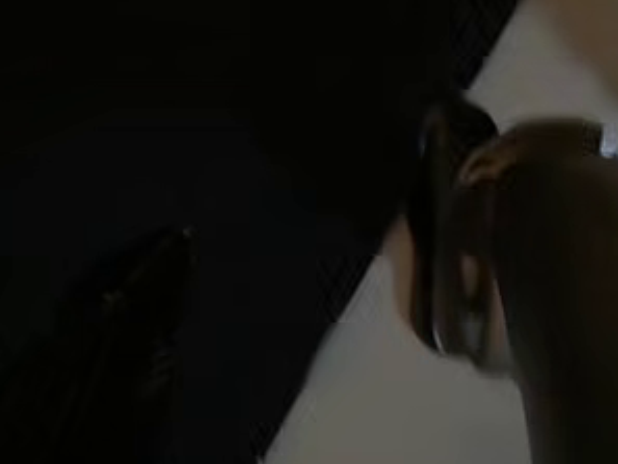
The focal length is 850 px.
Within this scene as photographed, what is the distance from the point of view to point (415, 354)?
0.656m

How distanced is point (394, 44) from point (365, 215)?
0.405 ft

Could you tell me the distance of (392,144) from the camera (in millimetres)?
591

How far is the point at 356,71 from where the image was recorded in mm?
572

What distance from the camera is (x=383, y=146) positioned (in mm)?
591

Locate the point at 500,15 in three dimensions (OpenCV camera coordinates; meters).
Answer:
(0.131, -0.148, 0.564)

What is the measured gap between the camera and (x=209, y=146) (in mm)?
585

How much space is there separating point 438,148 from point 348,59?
8.8 cm

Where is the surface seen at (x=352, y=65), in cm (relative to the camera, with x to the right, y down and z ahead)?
(3.0, -11.3, 57.1)

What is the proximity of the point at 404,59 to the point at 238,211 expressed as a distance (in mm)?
157

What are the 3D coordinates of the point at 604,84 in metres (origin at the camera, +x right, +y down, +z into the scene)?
(0.211, -0.105, 0.584)

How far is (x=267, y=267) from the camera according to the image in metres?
0.618

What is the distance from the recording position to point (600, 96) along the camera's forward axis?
23.10 inches

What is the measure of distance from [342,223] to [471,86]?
0.133 metres

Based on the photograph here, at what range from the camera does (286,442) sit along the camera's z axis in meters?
0.676

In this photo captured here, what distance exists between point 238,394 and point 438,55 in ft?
0.960

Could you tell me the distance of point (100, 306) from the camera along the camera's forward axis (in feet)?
0.283
